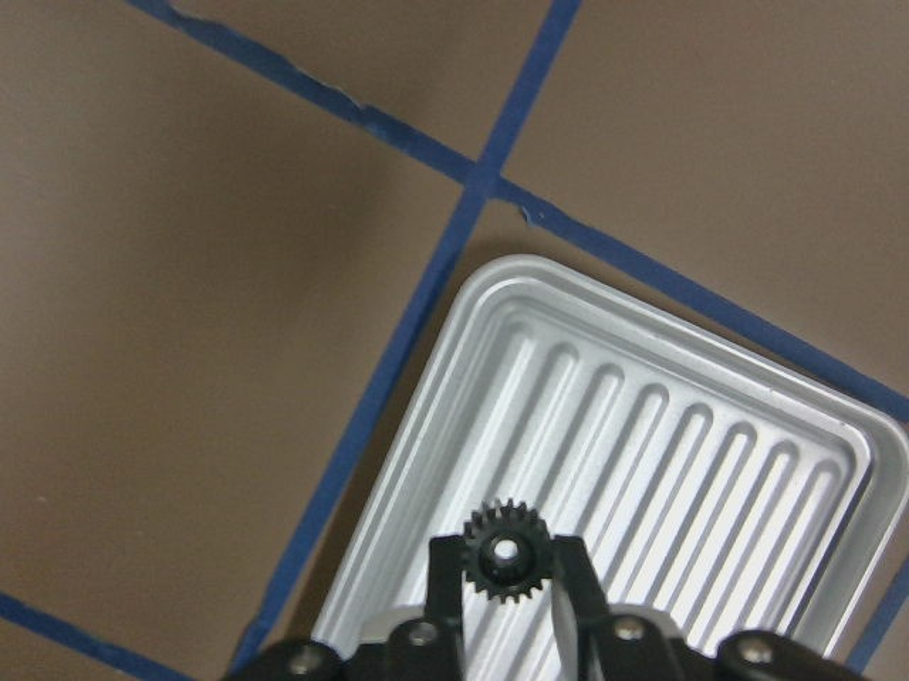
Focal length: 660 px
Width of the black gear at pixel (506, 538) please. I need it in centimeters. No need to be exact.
Maybe 2 centimeters.
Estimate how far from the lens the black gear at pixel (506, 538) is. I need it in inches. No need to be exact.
About 6 inches from the camera.
